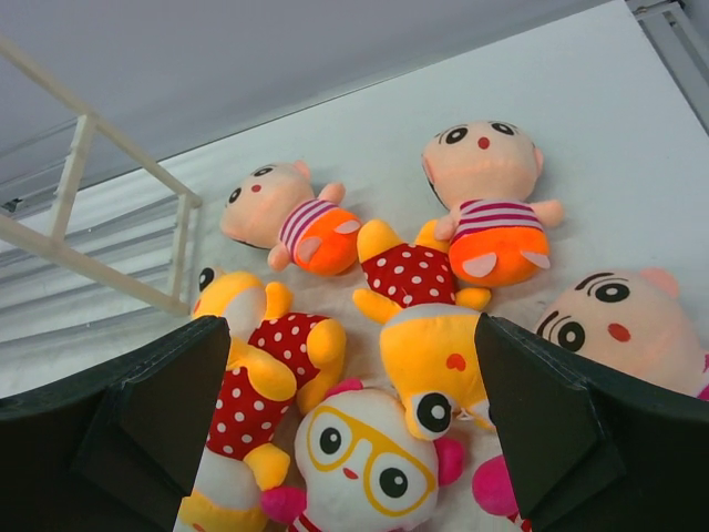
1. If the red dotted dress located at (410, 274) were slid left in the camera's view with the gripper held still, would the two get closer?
yes
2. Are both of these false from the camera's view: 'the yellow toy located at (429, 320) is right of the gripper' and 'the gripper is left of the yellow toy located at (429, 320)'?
no
